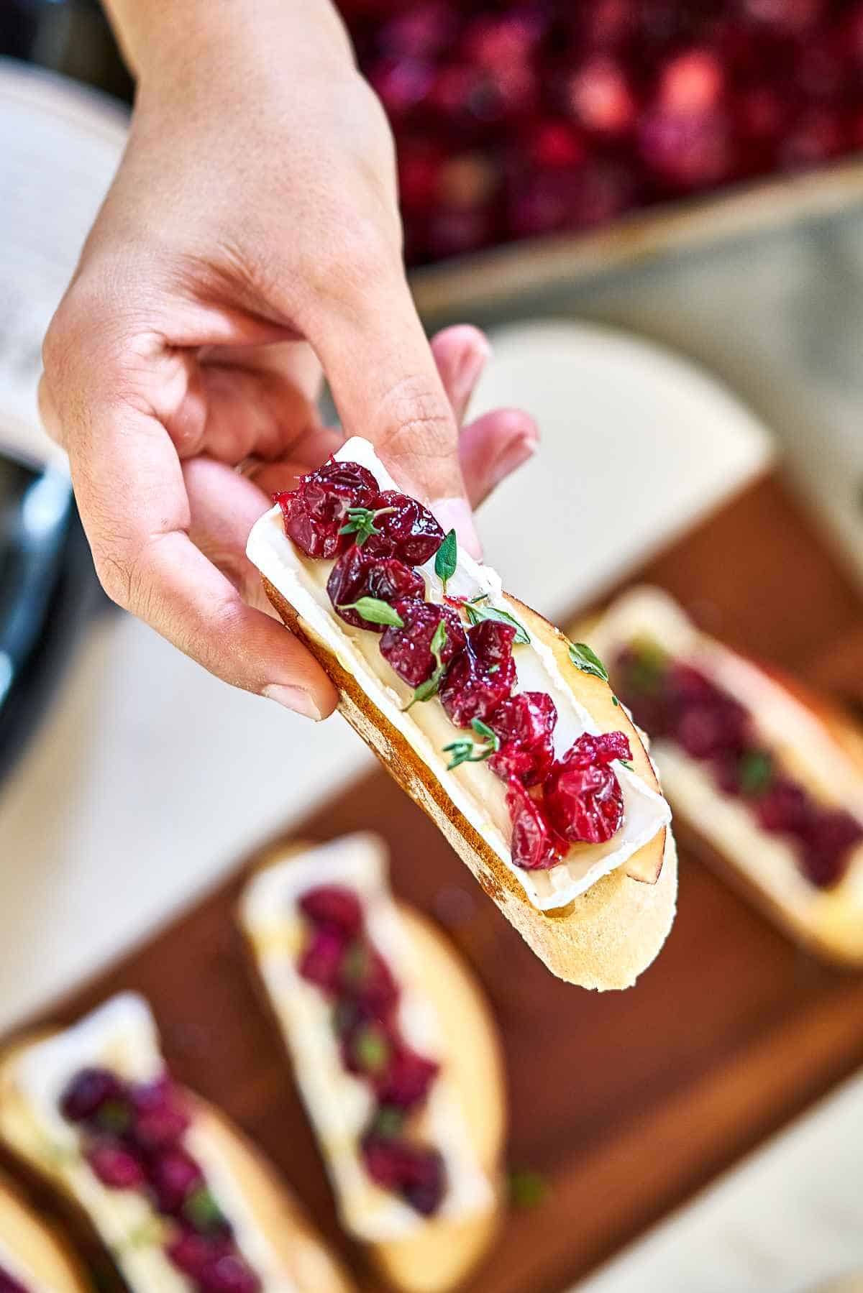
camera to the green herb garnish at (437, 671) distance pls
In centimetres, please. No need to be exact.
34 centimetres.
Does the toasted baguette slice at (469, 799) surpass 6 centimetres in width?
No.
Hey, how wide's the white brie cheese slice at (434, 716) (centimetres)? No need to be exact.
3 centimetres.
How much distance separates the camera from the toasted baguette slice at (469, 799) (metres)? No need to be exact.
0.34 metres.
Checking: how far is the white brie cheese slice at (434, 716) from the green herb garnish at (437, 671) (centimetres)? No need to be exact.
1 centimetre.
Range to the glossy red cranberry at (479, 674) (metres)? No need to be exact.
0.34 metres.
